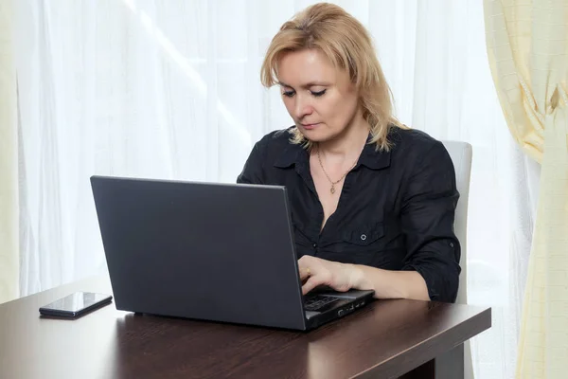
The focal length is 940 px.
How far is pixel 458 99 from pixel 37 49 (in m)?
1.60

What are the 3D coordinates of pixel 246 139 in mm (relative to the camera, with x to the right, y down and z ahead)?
(-120, -160, 3035)

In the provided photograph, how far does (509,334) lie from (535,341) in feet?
0.86

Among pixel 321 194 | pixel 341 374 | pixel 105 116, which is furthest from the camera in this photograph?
pixel 105 116

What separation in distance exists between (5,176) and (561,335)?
79.0 inches

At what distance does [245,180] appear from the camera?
235cm

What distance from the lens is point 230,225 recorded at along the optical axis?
5.07 ft

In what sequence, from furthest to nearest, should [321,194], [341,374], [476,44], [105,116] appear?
[105,116] → [476,44] → [321,194] → [341,374]

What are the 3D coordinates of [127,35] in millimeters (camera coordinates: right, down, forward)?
(-530, -520, 3191)

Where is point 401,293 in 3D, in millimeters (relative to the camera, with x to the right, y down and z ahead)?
(228, 201, 1828)

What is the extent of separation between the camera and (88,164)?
3350 mm

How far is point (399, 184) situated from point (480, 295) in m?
0.72

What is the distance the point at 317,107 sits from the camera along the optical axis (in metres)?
2.06

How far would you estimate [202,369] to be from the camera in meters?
1.42

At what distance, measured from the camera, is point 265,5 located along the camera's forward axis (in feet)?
9.50

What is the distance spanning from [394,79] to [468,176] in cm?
69

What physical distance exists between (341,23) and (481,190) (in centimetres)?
77

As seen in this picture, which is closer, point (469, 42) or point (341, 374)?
point (341, 374)

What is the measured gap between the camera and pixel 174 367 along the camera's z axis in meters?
1.44

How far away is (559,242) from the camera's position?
233 cm

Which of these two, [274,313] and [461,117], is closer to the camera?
[274,313]

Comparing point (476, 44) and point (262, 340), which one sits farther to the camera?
point (476, 44)

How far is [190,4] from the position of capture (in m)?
3.05
